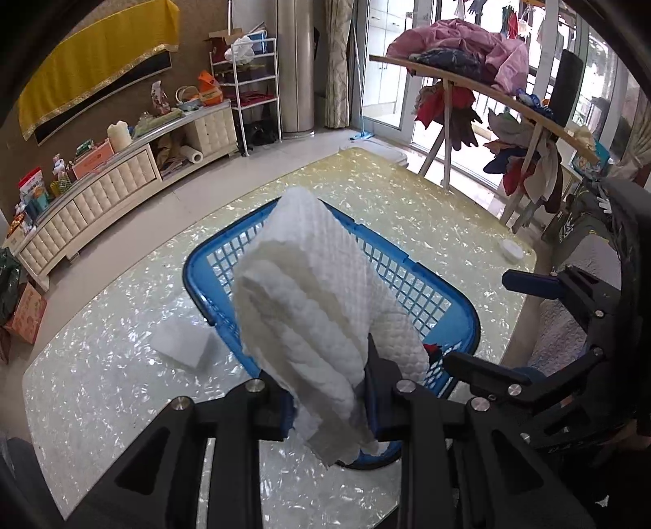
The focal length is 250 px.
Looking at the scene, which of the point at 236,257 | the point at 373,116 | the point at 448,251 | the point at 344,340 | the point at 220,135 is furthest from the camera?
the point at 373,116

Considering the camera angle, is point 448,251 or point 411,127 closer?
point 448,251

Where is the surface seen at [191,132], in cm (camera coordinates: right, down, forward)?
(-88.1, -91.0, 123.3)

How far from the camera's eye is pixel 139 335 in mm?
301

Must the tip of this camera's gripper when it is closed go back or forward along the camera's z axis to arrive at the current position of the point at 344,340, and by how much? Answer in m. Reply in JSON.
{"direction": "back", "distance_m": 0.047}

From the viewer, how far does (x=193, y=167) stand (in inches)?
51.53

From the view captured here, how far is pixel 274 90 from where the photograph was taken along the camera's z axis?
1.347 m

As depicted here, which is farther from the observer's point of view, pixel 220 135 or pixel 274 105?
pixel 274 105

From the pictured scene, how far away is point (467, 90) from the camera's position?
0.549 meters

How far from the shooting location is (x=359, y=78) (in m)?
1.494

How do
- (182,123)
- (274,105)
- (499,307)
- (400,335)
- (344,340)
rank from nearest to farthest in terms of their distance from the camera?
(344,340)
(400,335)
(499,307)
(182,123)
(274,105)

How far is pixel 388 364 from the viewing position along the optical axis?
9.0 centimetres

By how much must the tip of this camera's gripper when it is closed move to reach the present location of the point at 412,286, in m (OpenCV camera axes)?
(0.082, -0.022, 0.103)

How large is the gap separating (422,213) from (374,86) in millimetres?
1987

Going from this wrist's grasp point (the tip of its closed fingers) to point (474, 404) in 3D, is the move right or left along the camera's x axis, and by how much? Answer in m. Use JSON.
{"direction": "right", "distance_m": 0.048}

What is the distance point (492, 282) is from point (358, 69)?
74.86 inches

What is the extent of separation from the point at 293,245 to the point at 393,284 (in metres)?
0.193

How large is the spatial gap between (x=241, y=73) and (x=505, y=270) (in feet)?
5.356

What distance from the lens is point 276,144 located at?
160.6 cm

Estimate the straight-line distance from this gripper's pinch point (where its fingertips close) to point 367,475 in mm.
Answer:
211

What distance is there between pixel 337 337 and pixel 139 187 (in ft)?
5.256

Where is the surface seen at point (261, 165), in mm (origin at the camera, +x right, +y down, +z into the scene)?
(-420, -672, 1411)

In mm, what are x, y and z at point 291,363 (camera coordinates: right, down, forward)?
(-13, 30, 79)

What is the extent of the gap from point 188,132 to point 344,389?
5.939ft

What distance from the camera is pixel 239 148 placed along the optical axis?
149.9cm

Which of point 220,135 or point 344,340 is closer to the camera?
point 344,340

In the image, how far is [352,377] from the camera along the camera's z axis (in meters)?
0.082
